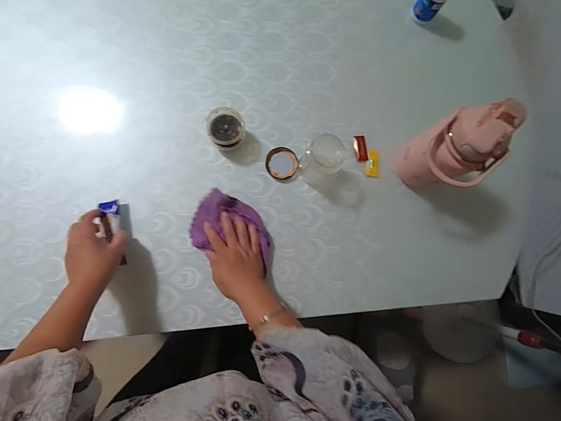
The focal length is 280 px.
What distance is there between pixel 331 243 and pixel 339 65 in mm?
387

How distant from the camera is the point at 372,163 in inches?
23.40

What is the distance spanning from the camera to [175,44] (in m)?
0.578

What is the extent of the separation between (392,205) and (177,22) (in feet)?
1.933

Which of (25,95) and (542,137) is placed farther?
(542,137)

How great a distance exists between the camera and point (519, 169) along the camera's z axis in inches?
25.24

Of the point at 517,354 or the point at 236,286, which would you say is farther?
the point at 517,354

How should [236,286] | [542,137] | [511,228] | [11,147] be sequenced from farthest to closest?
[542,137] > [511,228] > [11,147] > [236,286]

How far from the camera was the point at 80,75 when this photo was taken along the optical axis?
546 mm

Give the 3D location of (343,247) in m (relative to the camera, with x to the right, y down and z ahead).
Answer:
(0.125, 0.073, 0.566)

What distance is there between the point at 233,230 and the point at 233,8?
0.473 metres

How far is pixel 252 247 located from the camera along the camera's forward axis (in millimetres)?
524

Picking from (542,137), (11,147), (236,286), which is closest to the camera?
(236,286)

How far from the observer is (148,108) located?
0.565m

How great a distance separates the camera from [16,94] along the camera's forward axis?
0.536m

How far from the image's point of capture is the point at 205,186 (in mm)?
552

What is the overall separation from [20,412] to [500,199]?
2.880 feet

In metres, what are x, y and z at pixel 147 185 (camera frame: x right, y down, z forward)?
(-0.257, -0.047, 0.546)

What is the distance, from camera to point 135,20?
56.8cm

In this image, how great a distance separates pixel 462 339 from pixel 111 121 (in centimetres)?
160.1

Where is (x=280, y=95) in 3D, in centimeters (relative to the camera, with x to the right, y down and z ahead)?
(0.0, -24.1, 59.4)

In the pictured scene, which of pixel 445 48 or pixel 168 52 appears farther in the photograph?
pixel 445 48

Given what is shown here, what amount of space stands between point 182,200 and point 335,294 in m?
0.348
